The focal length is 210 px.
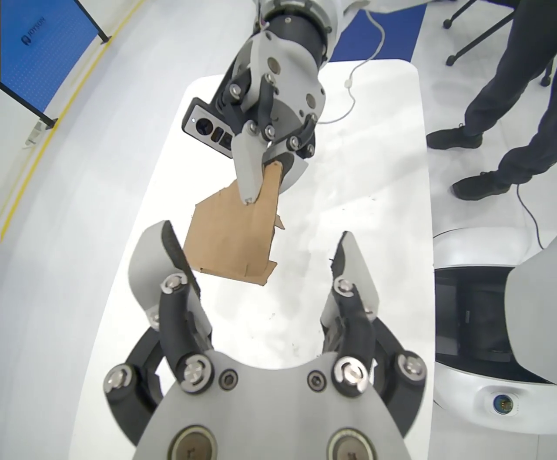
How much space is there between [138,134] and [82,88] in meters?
1.454

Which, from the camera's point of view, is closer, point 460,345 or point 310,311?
point 310,311

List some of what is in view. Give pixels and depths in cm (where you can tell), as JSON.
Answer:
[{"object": "blue panel", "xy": [39, 52]}, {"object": "carton", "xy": [232, 235], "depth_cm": 15.5}, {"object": "white table", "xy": [391, 174], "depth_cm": 37.4}, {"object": "white cable", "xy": [349, 84]}]

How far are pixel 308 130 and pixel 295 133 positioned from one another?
0.035 feet

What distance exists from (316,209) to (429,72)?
1.576 meters

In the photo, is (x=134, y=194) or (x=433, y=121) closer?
(x=433, y=121)

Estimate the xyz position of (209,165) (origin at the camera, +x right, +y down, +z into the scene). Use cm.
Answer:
(-14.2, -15.9, 47.8)

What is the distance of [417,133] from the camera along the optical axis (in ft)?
1.269

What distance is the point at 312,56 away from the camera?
0.159 metres

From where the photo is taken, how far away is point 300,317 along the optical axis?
13.16 inches

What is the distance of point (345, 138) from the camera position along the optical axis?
41.9cm

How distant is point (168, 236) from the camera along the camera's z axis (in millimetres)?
99

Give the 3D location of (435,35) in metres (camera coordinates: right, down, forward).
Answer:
(1.157, -1.398, 1.303)

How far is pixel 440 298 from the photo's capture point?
2.186 feet

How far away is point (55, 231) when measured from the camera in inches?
60.08

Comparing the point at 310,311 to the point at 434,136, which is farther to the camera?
the point at 434,136

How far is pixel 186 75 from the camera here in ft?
5.845

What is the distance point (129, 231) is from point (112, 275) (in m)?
0.296
